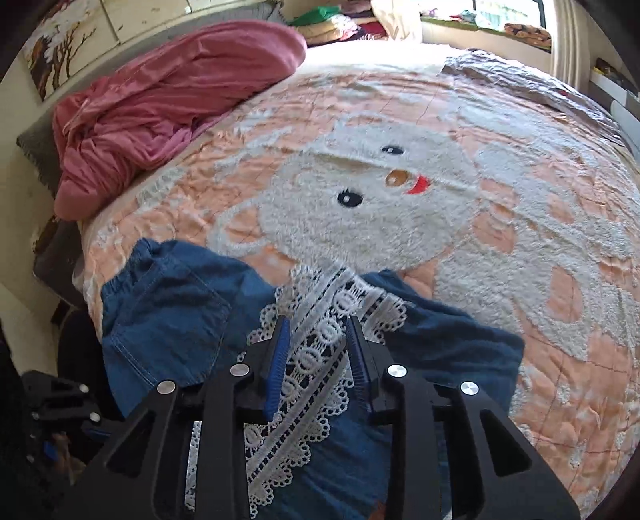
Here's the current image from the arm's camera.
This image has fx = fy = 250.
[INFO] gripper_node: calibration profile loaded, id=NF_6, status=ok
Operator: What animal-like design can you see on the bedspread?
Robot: It has a pale, fluffy animal face with dark eyes, an orange-brown nose and a red tongue.
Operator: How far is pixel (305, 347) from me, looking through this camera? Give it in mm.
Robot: It's about 138 mm away.
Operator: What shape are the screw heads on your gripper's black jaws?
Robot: The screw heads are round.
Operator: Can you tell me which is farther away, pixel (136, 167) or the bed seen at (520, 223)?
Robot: Pixel (136, 167) is deeper.
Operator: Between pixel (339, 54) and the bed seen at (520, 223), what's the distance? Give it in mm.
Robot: My estimate is 1223 mm.
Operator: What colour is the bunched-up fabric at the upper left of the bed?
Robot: The bunched-up fabric is pink.
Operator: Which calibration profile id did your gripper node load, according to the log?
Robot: NF_6
